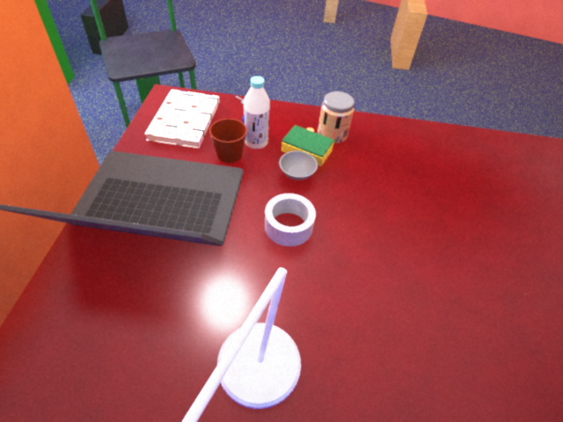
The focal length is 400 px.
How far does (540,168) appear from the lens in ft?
3.339

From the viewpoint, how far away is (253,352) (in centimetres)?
64.8

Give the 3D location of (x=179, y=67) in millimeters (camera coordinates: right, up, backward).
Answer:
(-517, 730, -2002)

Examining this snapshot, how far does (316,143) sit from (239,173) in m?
0.204

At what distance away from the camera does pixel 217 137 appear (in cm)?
96.0

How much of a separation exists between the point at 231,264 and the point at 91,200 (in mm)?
343

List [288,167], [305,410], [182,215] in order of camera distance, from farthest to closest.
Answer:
1. [288,167]
2. [182,215]
3. [305,410]

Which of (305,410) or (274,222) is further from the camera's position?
(274,222)

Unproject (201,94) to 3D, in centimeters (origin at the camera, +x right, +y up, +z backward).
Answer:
(-22.5, 32.5, -110.1)

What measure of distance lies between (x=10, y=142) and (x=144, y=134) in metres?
0.354

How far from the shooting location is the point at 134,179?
2.917 feet

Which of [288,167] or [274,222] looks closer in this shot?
[274,222]

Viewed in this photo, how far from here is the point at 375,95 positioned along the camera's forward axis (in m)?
2.761

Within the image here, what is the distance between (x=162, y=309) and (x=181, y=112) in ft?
1.816

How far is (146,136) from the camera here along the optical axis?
3.295 feet

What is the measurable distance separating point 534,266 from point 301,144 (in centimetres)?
56.6

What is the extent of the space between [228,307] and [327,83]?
240.0 centimetres

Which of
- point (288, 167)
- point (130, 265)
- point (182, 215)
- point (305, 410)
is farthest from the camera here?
point (288, 167)

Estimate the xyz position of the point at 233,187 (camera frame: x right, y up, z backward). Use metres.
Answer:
(-0.109, 0.053, -0.892)

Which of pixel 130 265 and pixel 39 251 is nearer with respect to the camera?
pixel 130 265

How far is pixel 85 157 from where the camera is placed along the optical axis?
54.29 inches

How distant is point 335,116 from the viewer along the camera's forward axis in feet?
3.154

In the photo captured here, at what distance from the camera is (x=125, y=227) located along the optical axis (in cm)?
60.0
